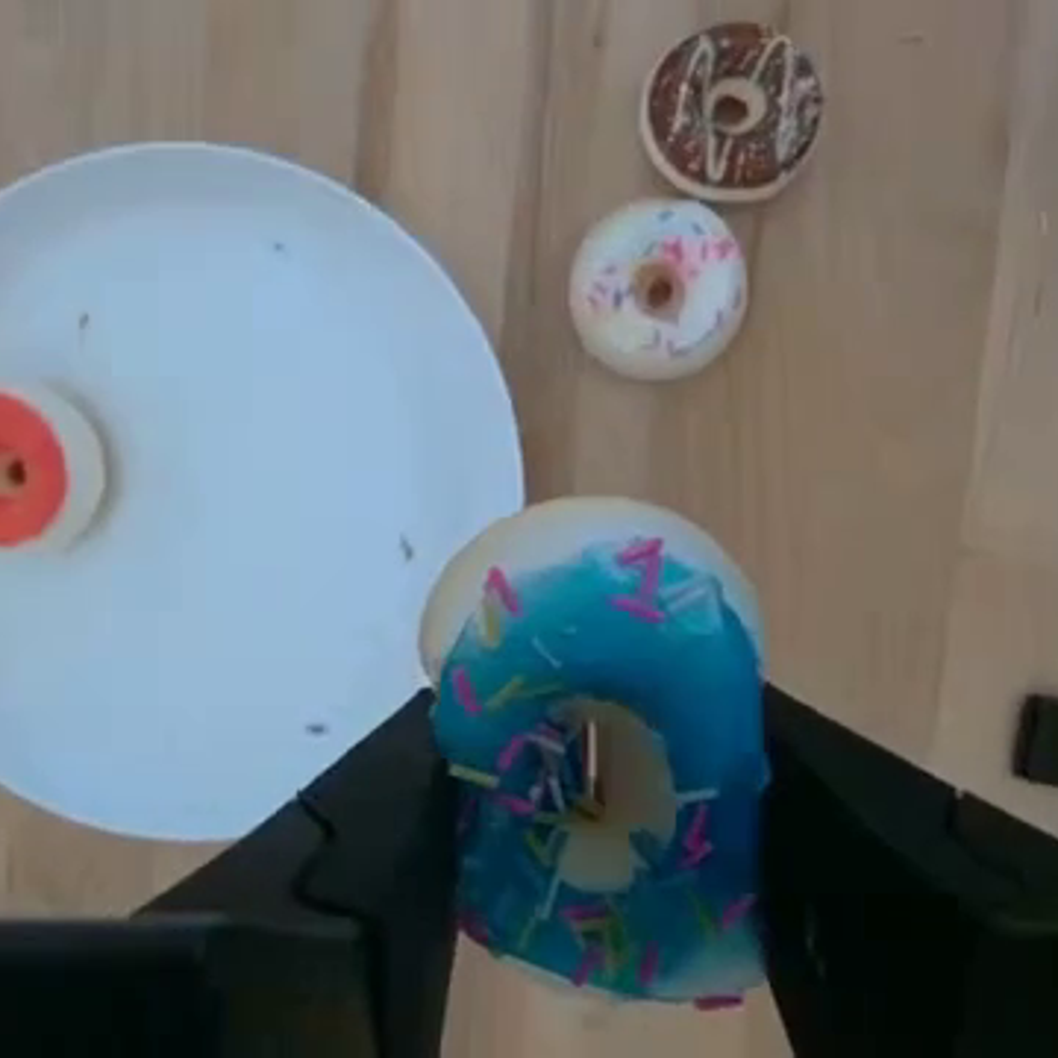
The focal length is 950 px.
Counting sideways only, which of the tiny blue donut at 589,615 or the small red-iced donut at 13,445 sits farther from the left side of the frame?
the tiny blue donut

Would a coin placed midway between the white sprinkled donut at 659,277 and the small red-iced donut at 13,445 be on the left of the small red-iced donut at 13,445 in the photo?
no

